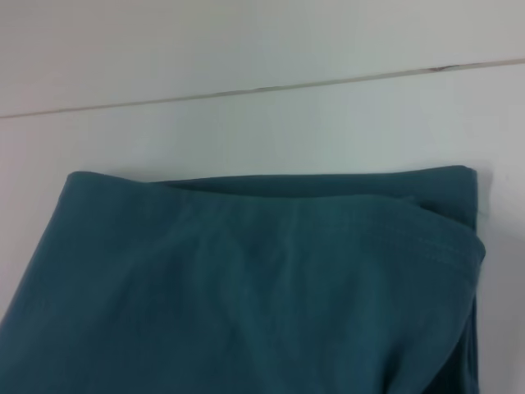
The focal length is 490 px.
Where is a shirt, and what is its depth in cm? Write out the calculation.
Position in the image: (247, 296)
Opposite edges: (22, 279), (477, 279)
Apparent span = 477 - 22 = 455 px
Physical span ≈ 23.4 cm
Depth = focal length × physical span / apparent span = 490 × 23.4 / 455 = 25.2 cm
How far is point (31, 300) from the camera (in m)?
0.27
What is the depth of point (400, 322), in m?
0.20
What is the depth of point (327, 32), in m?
0.33
